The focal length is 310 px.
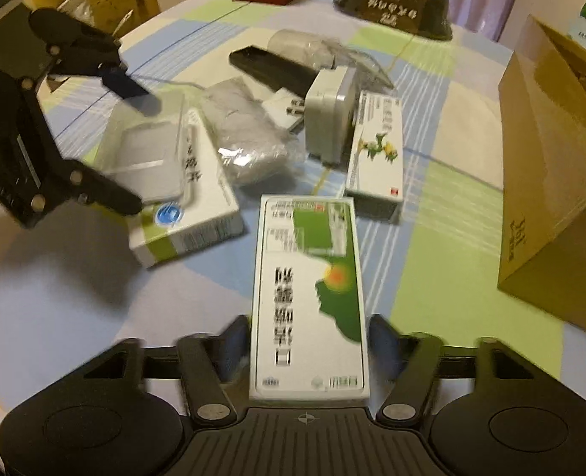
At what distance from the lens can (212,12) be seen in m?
0.422

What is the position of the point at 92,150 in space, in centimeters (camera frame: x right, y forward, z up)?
(-19.1, 24.9, 8.4)

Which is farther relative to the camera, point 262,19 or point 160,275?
point 262,19

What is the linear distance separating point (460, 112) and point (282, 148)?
22.6cm

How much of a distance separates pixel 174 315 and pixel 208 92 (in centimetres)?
20.0

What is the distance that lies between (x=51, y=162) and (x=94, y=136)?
0.180 metres

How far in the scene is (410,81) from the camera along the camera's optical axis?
318 mm

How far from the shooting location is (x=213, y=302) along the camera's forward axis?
179 millimetres

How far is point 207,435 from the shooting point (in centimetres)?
4.9

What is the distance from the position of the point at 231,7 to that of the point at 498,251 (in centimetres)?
53.4

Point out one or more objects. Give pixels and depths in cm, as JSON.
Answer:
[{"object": "blue logo", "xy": [168, 214], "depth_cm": 18.1}]

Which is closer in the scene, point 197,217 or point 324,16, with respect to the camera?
point 197,217

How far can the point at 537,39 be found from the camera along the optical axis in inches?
7.87

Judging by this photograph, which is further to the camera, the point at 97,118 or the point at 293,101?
the point at 97,118

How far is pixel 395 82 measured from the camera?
313 mm

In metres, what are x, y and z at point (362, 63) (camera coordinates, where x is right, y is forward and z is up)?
(0.060, 0.250, 0.157)

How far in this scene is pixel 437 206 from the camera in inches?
8.78

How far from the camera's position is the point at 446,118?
285 mm
